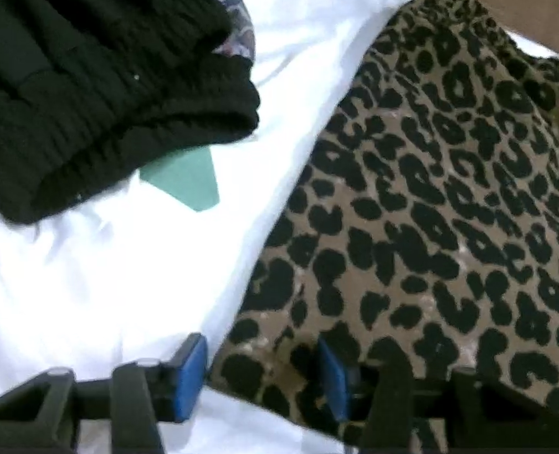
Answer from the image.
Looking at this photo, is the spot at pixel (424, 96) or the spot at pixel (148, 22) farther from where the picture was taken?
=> The spot at pixel (424, 96).
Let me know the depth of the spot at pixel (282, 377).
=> 5.7in.
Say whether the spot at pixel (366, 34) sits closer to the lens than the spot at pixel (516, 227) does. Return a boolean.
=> False
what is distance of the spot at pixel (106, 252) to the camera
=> 6.3in.
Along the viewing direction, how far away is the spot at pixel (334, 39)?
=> 10.9in.
